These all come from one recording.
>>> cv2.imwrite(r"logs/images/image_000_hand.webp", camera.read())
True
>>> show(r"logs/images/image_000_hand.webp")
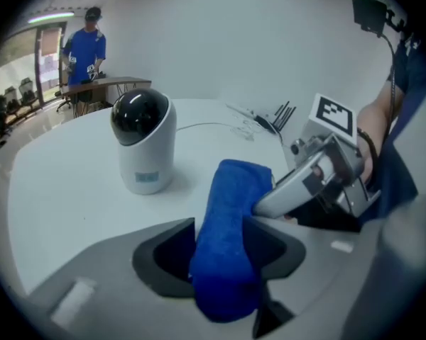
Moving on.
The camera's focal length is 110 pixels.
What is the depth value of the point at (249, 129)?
That's 18.1 in.
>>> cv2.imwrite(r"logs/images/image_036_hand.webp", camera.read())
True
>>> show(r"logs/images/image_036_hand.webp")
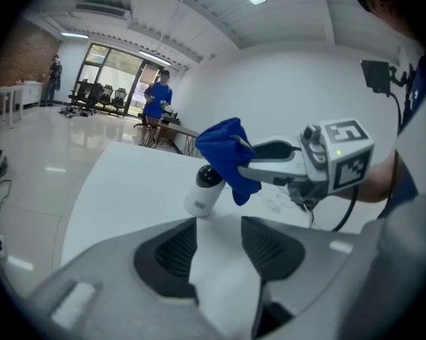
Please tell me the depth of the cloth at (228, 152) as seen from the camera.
5.1 in.
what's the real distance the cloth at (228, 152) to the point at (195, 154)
~75.2 in
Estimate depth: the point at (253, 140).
About 46.3 in.
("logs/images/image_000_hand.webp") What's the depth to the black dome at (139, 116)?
It's about 2.7 in away.
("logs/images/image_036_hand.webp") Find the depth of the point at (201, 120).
The camera is 77.5 in from the point at (201, 120).
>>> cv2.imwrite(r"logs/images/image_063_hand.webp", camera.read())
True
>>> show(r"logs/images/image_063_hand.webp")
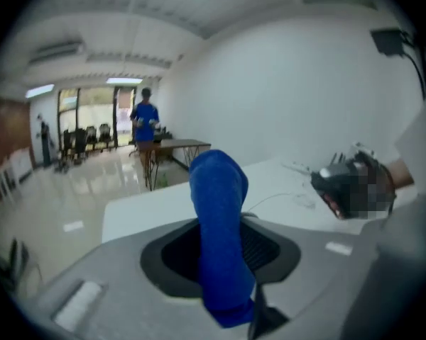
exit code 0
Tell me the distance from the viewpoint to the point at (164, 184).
Close to 64.6 in.
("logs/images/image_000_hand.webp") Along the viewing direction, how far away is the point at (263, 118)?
23.6 in.
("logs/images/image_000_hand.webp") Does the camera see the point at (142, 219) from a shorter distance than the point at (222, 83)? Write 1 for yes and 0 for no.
1
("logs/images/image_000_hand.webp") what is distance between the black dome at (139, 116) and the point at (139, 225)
Estimated: 4.3 in.
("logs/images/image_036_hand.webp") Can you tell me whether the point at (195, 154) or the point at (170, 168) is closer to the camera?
Going with the point at (170, 168).
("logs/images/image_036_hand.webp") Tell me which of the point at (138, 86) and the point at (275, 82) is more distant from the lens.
The point at (138, 86) is farther.
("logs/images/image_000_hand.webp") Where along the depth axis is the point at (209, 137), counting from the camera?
It's roughly 11.1 in from the lens.
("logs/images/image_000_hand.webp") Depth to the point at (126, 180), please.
The depth is 4.2 in.
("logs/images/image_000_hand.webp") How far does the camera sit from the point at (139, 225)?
The depth is 3.9 in.
